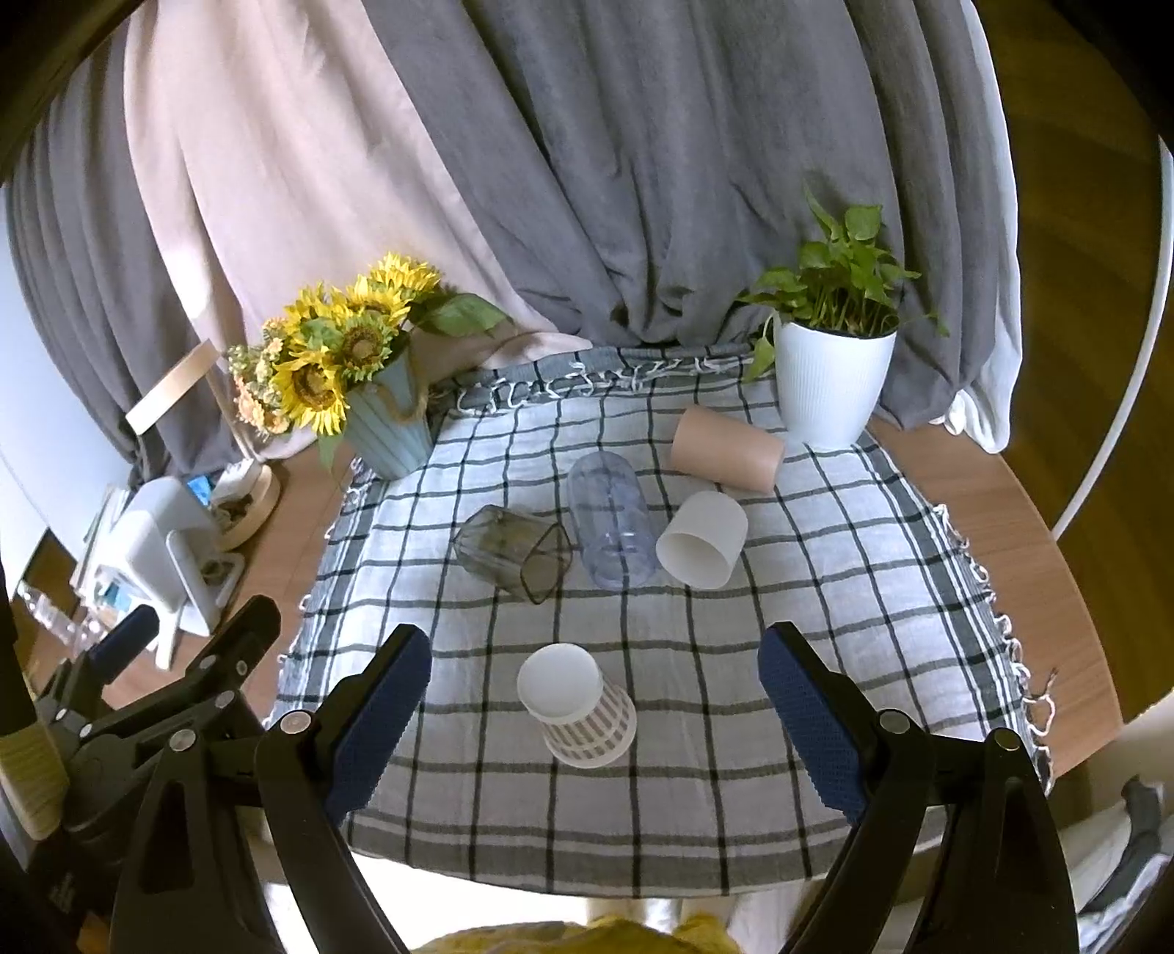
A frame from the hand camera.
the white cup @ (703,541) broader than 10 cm no
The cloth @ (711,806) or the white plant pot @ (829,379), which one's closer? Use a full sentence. Looking at the white plant pot @ (829,379) and the cloth @ (711,806), what sits nearer the lens is the cloth.
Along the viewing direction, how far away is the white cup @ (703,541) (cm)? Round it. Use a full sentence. In this image, the depth of the white cup @ (703,541) is roughly 34 cm.
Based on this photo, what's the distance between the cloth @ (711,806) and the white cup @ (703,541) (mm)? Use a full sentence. The actual distance between the cloth @ (711,806) and the white cup @ (703,541) is close to 202 mm.
